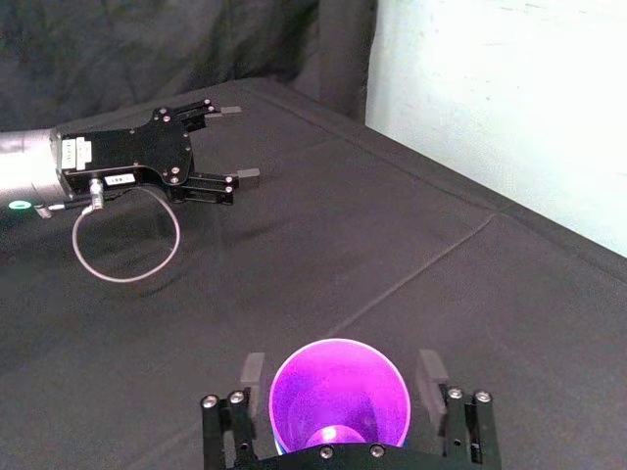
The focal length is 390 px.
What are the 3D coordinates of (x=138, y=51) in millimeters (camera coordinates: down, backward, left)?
(-328, -660, 308)

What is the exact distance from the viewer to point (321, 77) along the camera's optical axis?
0.826 metres

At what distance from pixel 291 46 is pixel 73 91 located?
416 mm

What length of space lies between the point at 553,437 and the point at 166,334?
0.305 metres

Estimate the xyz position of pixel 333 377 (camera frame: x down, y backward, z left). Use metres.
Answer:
(0.071, -0.202, -0.009)

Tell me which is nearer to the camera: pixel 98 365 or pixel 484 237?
pixel 98 365

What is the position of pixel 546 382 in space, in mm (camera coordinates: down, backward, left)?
(108, -293, -175)

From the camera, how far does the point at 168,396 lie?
0.290 metres

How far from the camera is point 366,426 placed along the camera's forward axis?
0.220 metres

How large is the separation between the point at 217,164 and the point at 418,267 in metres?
0.315

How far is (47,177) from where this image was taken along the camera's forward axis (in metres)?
0.285

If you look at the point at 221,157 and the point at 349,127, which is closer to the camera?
the point at 221,157

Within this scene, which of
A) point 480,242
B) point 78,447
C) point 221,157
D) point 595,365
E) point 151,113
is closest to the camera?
point 78,447

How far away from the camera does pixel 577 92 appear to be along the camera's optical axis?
23.68 inches

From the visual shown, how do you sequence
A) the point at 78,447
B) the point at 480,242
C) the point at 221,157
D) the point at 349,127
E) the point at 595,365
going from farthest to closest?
the point at 349,127, the point at 221,157, the point at 480,242, the point at 595,365, the point at 78,447

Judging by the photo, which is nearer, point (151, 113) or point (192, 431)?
point (192, 431)

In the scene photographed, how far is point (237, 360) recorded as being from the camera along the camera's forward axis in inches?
12.23

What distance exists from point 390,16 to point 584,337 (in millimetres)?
771

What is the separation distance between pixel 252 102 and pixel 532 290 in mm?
560

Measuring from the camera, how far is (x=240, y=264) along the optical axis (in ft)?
1.290

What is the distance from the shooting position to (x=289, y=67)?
824 millimetres

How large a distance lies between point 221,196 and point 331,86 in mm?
586

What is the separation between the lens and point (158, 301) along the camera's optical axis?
1.178ft
